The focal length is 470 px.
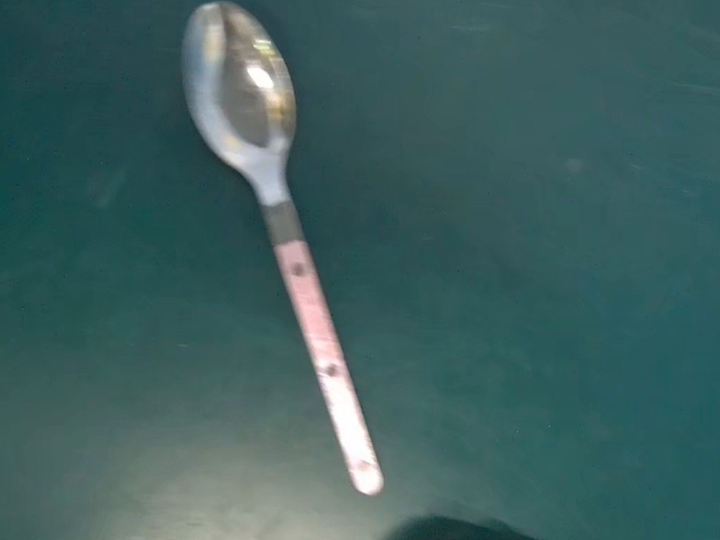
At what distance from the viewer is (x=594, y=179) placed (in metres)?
0.256

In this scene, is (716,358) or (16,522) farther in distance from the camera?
(716,358)

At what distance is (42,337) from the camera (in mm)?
209

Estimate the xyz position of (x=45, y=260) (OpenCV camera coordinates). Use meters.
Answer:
(-0.139, -0.003, 0.211)

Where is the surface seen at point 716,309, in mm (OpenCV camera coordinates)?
(205, 22, 265)

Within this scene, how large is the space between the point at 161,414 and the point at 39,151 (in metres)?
0.123

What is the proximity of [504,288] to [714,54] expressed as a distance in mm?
183

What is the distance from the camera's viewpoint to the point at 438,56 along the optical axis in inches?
9.66

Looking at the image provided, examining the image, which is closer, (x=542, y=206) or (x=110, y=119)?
(x=110, y=119)

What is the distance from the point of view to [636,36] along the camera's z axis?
0.265 meters

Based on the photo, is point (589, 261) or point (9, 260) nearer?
point (9, 260)

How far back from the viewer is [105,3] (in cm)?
22.1

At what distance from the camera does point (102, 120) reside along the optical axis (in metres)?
0.218

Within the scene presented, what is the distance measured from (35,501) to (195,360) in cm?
8.7

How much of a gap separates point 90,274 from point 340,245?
0.114 metres

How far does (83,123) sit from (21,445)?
0.136 metres

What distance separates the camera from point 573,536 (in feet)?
0.800

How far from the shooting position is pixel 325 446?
0.225 meters

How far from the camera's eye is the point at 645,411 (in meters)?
0.254

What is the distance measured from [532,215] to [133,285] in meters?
0.201

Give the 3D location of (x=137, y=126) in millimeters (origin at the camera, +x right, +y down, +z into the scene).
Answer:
(-102, -61, 220)
